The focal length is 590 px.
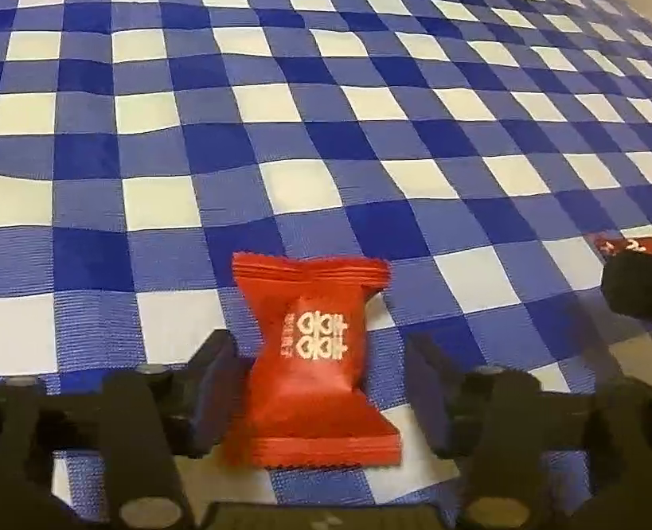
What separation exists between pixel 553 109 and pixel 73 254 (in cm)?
27.3

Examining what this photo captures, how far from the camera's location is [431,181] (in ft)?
0.826

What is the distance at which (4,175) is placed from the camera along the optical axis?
0.198m

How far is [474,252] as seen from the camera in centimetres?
22.9

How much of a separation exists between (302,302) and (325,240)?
5.2 cm

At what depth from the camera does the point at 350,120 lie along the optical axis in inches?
10.51

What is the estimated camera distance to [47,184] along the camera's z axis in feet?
0.661

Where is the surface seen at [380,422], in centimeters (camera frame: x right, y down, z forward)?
(1.5, 4.3, 15.8)

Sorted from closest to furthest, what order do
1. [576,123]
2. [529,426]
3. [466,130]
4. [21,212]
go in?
[529,426] < [21,212] < [466,130] < [576,123]

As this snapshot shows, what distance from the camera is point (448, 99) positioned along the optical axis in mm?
299

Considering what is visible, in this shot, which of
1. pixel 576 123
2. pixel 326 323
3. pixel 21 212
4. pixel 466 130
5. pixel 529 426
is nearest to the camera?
pixel 529 426

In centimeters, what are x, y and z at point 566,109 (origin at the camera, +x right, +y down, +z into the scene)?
(14.5, -9.1, 32.7)

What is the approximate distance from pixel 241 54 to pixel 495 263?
0.532ft

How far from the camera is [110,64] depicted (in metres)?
0.257

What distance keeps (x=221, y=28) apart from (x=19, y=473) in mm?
278

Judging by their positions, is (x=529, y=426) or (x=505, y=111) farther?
(x=505, y=111)

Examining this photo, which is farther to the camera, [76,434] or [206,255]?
[206,255]

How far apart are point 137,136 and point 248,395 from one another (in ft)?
0.411

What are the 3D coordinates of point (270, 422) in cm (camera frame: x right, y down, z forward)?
(-1.5, 4.2, 15.6)

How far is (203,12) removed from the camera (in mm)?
303

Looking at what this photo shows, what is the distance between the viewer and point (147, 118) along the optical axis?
23.8cm

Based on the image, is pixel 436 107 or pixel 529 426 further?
pixel 436 107

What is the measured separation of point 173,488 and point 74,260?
135mm
